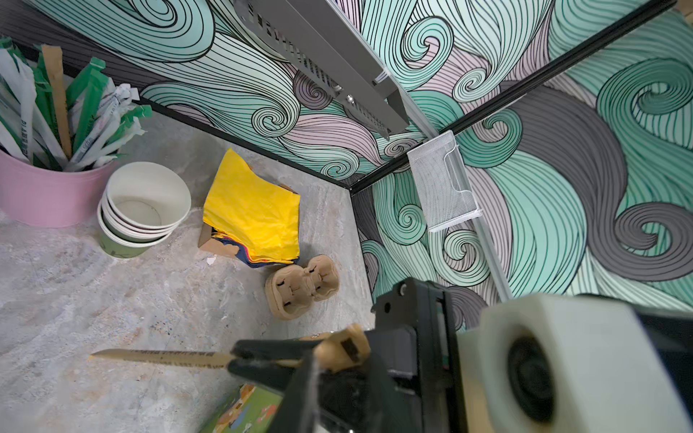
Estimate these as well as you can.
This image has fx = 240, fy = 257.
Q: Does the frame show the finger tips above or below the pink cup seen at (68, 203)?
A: below
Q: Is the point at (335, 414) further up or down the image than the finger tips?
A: down
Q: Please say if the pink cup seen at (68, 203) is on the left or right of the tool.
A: left
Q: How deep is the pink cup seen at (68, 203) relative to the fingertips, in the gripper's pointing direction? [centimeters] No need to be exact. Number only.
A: 23
